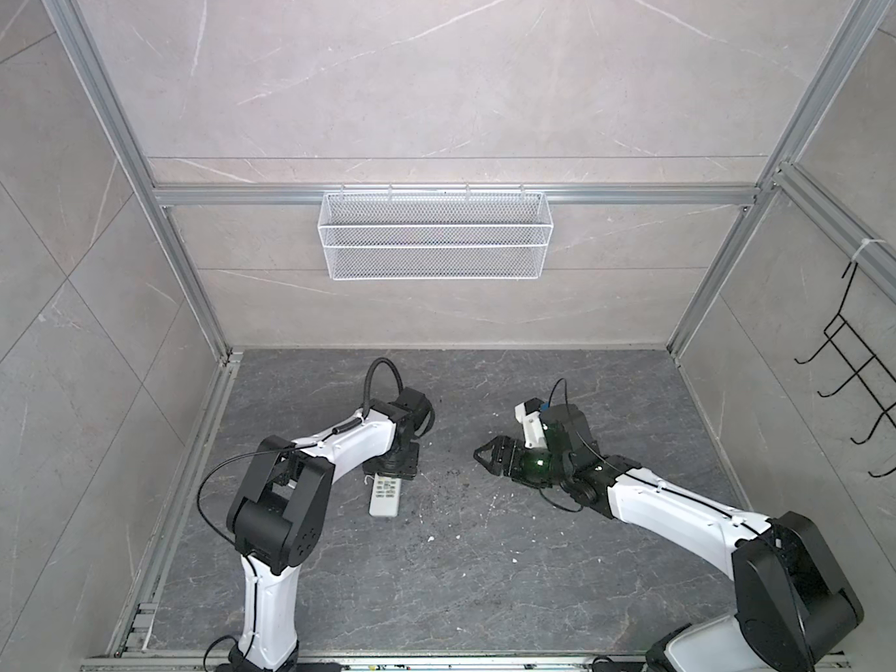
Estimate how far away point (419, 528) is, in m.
0.924
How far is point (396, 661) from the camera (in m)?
0.784
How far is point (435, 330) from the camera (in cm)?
121.9
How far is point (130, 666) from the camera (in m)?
0.785
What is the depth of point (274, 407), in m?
1.114
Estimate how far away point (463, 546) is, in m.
0.899
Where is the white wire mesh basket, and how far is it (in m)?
(367, 242), 0.896 m
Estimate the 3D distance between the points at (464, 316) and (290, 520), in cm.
78.3
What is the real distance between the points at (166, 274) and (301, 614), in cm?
75.9
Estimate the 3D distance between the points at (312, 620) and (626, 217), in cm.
99.1
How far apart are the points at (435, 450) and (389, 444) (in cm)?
34.1
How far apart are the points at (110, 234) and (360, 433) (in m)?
0.606
